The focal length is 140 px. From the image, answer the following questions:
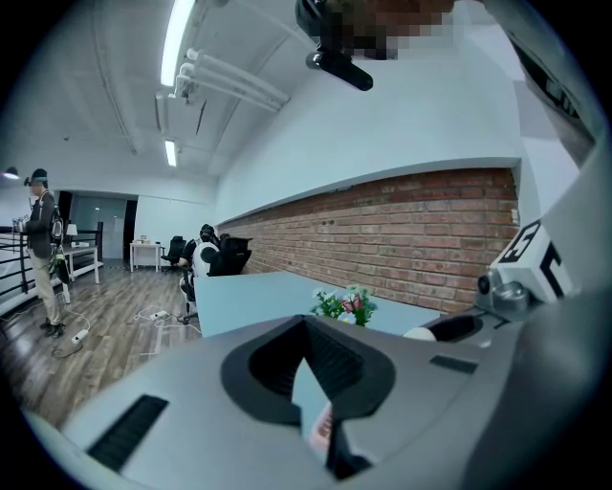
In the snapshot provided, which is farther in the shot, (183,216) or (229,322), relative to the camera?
(183,216)

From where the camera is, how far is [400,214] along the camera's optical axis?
0.682 m

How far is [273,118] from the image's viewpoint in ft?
5.126

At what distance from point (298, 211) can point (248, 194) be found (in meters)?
1.050

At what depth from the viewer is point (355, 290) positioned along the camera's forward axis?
15.01 inches

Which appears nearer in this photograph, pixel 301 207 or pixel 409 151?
pixel 409 151

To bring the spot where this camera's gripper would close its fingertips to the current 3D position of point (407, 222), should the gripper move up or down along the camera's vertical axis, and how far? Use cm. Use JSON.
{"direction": "up", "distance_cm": 16.5}

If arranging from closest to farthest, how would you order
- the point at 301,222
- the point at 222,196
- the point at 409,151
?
the point at 409,151 → the point at 301,222 → the point at 222,196

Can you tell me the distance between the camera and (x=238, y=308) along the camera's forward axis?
1.754ft

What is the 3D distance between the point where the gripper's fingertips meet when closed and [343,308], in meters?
0.206

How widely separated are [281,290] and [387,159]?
2.992 ft

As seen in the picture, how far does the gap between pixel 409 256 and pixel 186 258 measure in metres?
1.868

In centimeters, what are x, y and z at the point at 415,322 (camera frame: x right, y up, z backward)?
(43.2, -30.7, -44.4)

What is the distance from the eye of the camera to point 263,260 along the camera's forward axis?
1773 millimetres

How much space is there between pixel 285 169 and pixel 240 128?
2.051 metres

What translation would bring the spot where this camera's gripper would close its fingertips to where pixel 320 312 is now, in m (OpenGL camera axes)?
(0.029, -0.110, -0.214)

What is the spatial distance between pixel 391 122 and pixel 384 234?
62.6cm

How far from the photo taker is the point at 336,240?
0.990 metres

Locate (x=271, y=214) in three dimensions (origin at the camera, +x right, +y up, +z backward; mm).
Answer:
(-415, 353, -1690)

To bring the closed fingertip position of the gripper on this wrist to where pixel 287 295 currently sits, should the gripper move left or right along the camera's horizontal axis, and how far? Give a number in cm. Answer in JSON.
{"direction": "left", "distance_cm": 10.6}

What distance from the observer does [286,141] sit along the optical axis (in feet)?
4.165

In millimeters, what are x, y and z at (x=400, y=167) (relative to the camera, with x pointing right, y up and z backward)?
(446, 364, -559)

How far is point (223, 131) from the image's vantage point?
217.7 cm

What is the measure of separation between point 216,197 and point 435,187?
535.3cm

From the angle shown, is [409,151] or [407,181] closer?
[409,151]

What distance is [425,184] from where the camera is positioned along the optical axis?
1.902ft

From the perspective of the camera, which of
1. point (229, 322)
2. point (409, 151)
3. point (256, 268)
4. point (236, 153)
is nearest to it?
point (229, 322)
